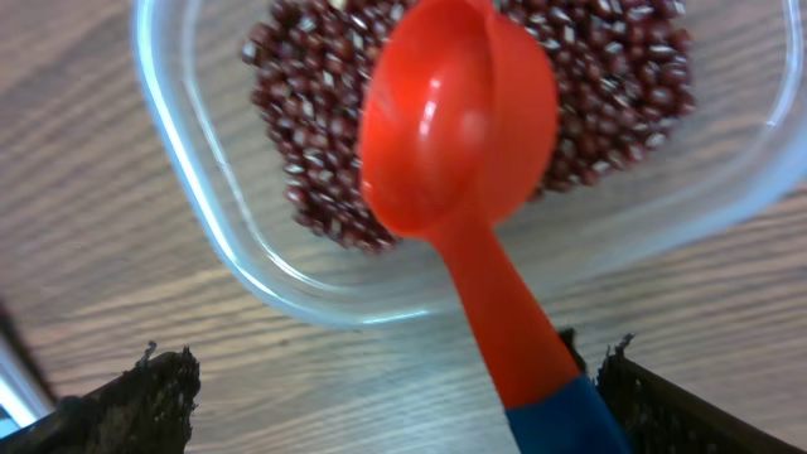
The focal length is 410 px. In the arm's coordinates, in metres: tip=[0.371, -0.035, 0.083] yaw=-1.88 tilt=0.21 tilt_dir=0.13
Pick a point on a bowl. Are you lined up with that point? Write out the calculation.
Bowl: at (729, 163)
Where the gripper would land: (420, 256)
Offset right in the picture ~ 0.121 m
Offset up in the picture ~ 0.043 m
Picture right, in the arm's axes = (cos(yaw), sin(yaw)) = (cos(-1.88), sin(-1.88)) = (-0.304, -0.953)
Picture up, in the arm's axes = (-sin(yaw), cos(yaw)) = (0.953, -0.304)
Move = offset right * picture right + offset up * picture up = 0.121 * (-0.304, -0.953) + 0.043 * (0.953, -0.304) = (0.004, -0.128) m
New position = tip + move = (0.371, -0.035) + (0.004, -0.128) = (0.375, -0.163) m
Length of the move = sqrt(0.004**2 + (-0.128)**2) = 0.128 m
Lined up (within 0.02 m)? 0.128 >= 0.02, so no
